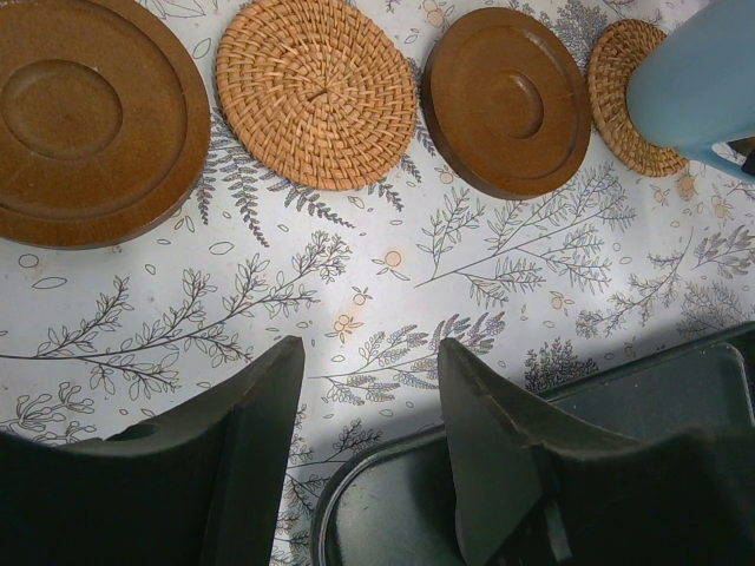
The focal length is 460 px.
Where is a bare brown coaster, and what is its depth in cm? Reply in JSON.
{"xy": [315, 87], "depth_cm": 21.8}
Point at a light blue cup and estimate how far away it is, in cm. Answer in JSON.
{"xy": [690, 93], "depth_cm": 25.2}
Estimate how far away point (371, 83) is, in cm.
23.0
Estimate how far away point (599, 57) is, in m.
0.291
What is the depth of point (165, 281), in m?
0.194
